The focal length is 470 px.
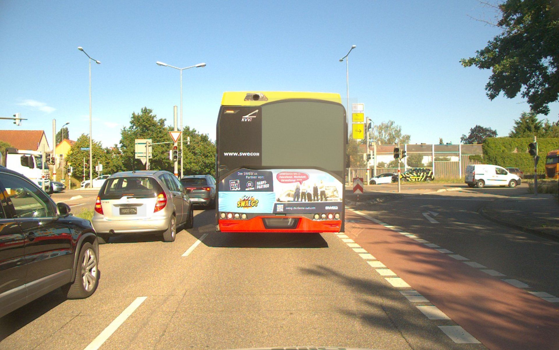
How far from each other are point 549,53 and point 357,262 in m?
10.5

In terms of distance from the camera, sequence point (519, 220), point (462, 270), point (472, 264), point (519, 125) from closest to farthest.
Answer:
1. point (462, 270)
2. point (472, 264)
3. point (519, 220)
4. point (519, 125)

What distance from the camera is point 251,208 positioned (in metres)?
9.01

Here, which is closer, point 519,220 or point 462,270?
point 462,270

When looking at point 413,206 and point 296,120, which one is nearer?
point 296,120

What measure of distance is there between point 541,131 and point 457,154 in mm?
15399

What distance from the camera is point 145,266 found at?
798 cm

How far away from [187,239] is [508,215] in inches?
436

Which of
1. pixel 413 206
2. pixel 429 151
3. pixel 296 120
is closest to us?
pixel 296 120

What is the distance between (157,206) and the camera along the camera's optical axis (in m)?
10.1

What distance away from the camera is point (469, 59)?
1470cm

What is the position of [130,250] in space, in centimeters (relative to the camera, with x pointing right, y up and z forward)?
(-319, -154, 975)

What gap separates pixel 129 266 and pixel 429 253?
569 cm

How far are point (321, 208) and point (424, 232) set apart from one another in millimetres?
4730

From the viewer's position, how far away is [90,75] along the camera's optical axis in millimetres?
44222

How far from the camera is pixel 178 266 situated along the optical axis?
7.85 metres

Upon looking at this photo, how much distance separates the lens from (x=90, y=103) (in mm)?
44153

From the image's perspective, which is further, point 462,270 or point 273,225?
point 273,225

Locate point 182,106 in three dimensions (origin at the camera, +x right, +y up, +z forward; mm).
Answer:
(-7047, 4379, 32799)

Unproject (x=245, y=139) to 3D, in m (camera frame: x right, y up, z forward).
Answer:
(-0.74, 0.59, 9.05)

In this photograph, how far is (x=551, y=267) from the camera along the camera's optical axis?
26.2 ft

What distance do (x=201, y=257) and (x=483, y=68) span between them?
35.7ft

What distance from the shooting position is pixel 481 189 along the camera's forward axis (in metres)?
35.1
